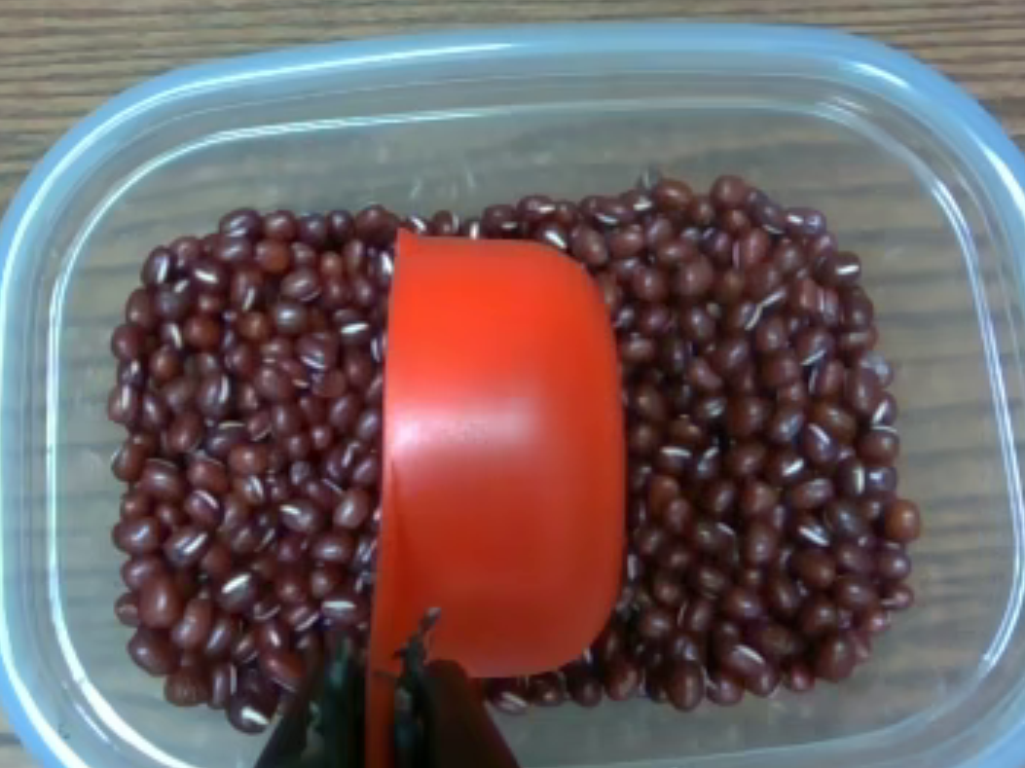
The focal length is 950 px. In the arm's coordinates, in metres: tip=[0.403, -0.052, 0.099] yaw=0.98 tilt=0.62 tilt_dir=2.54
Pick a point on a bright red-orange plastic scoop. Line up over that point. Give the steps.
Bright red-orange plastic scoop: pixel (506, 419)
Spot straight below the gripper: (405, 616)
Offset right in the image: about 0.010 m
Offset up in the image: about 0.028 m
Image right, in the arm's axes = (cos(yaw), sin(yaw)) = (cos(0.98), sin(0.98)) = (0.557, 0.830)
Image up, in the arm's axes = (-sin(yaw), cos(yaw)) = (-0.830, 0.557)
Move = offset right * image right + offset up * image up = 0.010 * (0.557, 0.830) + 0.028 * (-0.830, 0.557) = (-0.018, 0.024) m
New position = tip + move = (0.403, -0.052) + (-0.018, 0.024) = (0.385, -0.028) m
Distance to move = sqrt((-0.018)^2 + 0.024^2) = 0.030 m
Lined up already (within 0.02 m)? 0.030 >= 0.02, so no
